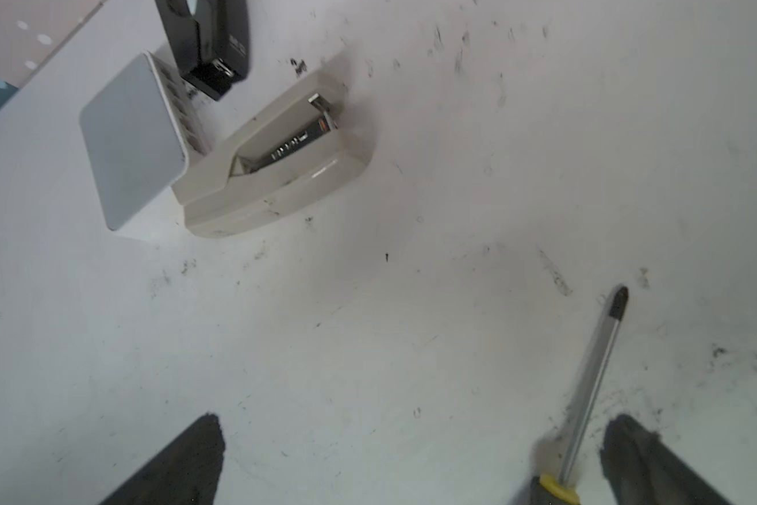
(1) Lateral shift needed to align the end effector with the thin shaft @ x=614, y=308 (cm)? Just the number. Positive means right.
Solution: +8.1
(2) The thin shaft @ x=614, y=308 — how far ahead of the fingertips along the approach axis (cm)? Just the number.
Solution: 6.4
